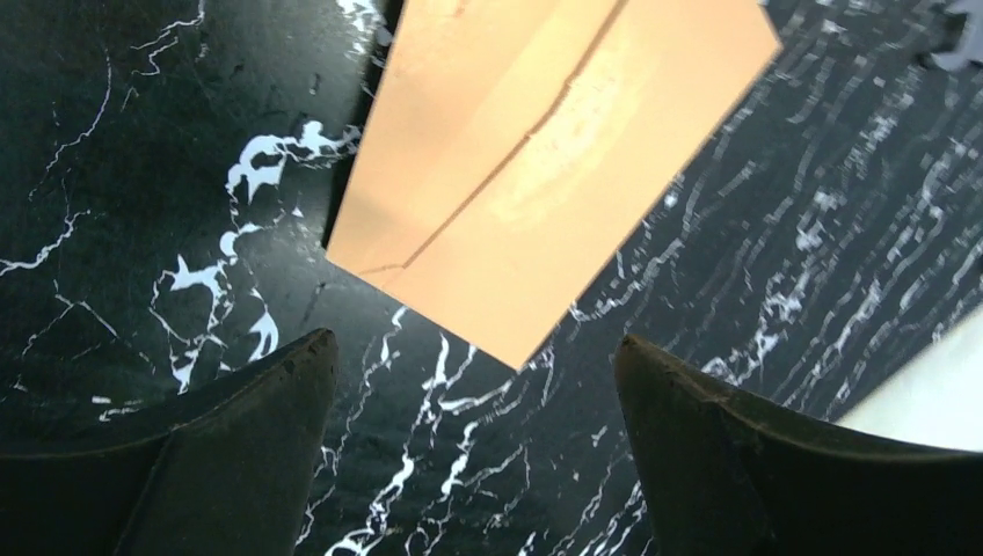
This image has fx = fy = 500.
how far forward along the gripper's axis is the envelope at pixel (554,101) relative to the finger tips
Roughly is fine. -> 12 centimeters
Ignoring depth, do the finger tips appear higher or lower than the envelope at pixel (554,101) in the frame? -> Lower
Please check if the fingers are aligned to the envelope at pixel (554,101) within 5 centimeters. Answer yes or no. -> Yes
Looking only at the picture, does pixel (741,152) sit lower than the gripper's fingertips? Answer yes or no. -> No
